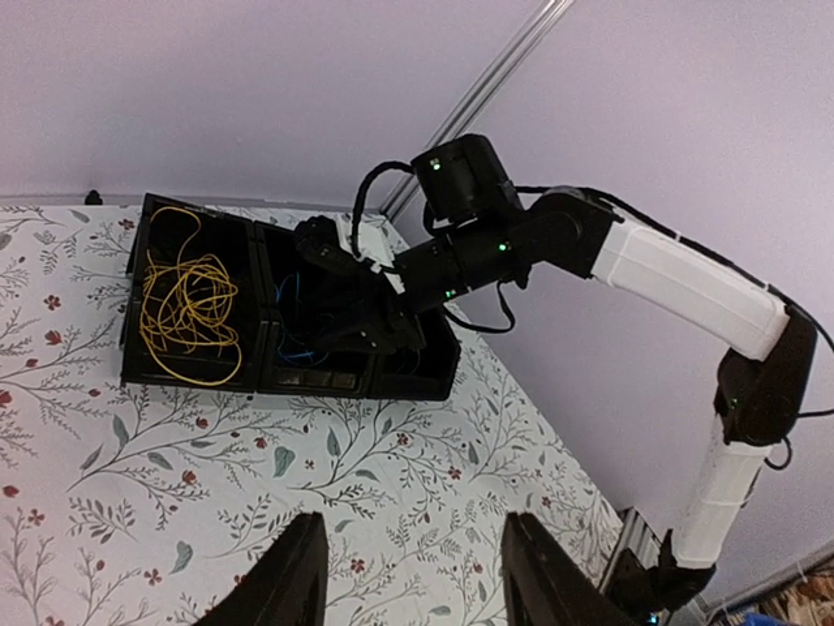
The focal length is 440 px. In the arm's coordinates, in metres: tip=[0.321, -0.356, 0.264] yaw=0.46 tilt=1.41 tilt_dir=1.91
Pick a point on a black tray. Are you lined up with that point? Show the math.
Black tray: pixel (227, 235)
Spot straight below the gripper: below the image
Error right in the image ≈ -0.097 m
Error up in the image ≈ 0.351 m
Image right, in the arm's axes = (cos(yaw), sin(yaw)) = (cos(0.46), sin(0.46)) = (0.896, 0.444)
Image up, in the arm's axes = (-sin(yaw), cos(yaw)) = (-0.444, 0.896)
Move = error right * image right + error up * image up = -0.097 * (0.896, 0.444) + 0.351 * (-0.444, 0.896) = (-0.243, 0.271) m
Target = tip + move = (0.321, -0.356) + (-0.243, 0.271) = (0.078, -0.085) m
Distance to move = sqrt((-0.243)^2 + 0.271^2) = 0.364 m
Lined up (within 0.02 m)? 0.364 >= 0.02, so no
